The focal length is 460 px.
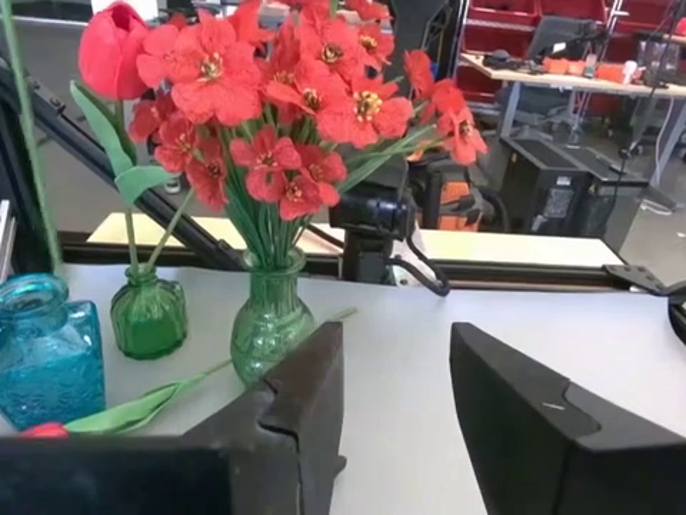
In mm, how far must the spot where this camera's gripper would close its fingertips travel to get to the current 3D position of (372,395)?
317

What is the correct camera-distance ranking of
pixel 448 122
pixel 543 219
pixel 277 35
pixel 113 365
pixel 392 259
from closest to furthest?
pixel 277 35 < pixel 448 122 < pixel 113 365 < pixel 392 259 < pixel 543 219

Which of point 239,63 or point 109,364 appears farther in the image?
point 109,364

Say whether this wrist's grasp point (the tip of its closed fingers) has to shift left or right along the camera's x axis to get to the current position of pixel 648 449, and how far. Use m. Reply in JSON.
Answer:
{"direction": "right", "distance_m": 0.016}

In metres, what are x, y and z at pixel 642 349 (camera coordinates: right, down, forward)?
(0.323, 0.100, 0.485)

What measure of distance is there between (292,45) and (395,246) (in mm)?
410

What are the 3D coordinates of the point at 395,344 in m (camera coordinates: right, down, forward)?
(0.053, 0.087, 0.466)

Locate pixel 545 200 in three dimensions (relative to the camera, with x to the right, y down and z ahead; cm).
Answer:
(89.4, -24.9, 200.8)

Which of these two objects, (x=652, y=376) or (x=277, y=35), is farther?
(x=652, y=376)

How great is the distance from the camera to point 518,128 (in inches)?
138.01

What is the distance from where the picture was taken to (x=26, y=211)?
0.465 m

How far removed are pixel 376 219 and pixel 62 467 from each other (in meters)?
0.456

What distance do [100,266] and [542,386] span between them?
1.739ft

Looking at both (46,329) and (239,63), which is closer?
(239,63)

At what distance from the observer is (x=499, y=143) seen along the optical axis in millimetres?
2346

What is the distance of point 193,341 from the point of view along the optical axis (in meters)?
0.455

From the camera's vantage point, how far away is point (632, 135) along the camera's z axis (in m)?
3.776

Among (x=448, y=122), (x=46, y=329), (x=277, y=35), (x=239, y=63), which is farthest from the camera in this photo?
(x=46, y=329)

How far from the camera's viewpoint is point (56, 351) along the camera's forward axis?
30.8 centimetres

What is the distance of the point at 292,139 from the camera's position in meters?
0.233

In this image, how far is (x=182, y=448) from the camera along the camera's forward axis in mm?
35

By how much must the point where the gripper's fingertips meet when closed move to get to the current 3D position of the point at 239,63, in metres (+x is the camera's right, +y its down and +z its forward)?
(-0.053, -0.093, 0.069)

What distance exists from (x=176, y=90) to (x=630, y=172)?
230.1cm

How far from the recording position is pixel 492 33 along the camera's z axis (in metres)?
3.656

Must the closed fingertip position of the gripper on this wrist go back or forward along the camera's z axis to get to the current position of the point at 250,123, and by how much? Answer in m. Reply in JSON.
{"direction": "forward", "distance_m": 0.111}

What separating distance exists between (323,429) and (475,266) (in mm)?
533

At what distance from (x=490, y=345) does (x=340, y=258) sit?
0.464 meters
